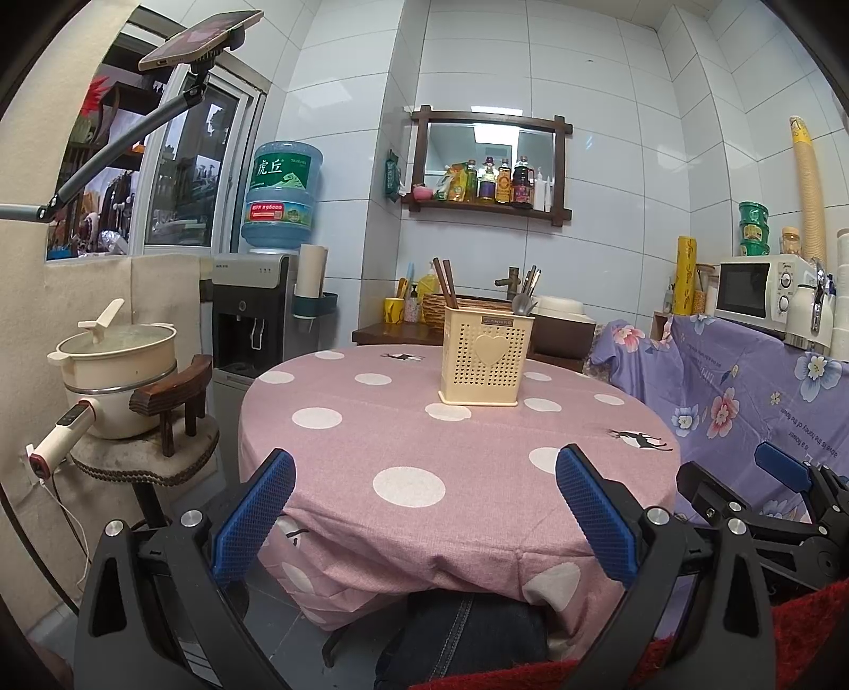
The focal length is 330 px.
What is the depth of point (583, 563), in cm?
22.2
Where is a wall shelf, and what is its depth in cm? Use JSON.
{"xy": [488, 207], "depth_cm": 130.8}
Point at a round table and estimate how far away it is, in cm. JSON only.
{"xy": [371, 440], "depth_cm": 38.6}
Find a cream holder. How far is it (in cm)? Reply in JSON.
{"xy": [486, 358], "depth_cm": 51.7}
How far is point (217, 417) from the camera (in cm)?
106.0
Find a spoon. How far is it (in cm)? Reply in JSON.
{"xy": [520, 303], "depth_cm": 54.3}
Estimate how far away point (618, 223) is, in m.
1.250
